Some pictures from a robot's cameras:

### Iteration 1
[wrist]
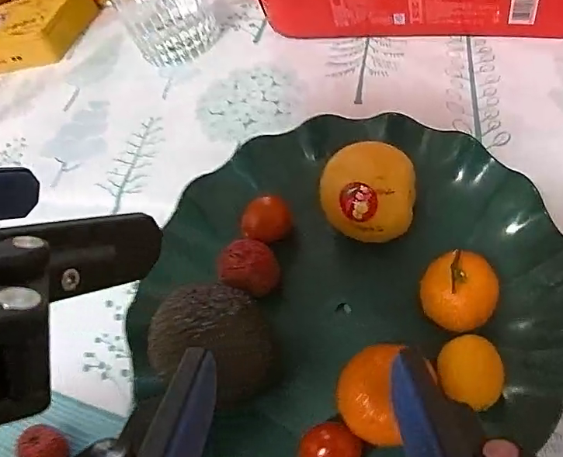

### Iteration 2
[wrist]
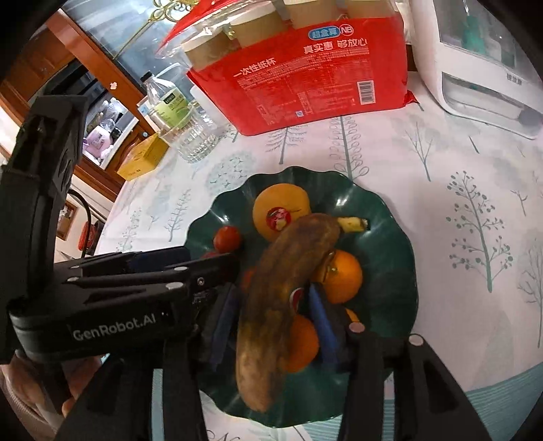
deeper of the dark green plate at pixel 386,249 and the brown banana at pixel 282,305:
dark green plate
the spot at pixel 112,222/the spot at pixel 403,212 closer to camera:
spot at pixel 403,212
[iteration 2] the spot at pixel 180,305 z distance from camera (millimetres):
72
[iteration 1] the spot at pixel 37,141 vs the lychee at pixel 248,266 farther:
spot at pixel 37,141
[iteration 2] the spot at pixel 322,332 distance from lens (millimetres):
86
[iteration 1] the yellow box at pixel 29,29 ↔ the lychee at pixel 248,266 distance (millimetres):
425
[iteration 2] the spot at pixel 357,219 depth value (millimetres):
153
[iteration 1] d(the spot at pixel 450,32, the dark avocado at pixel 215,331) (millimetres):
303
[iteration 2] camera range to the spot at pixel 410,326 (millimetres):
109
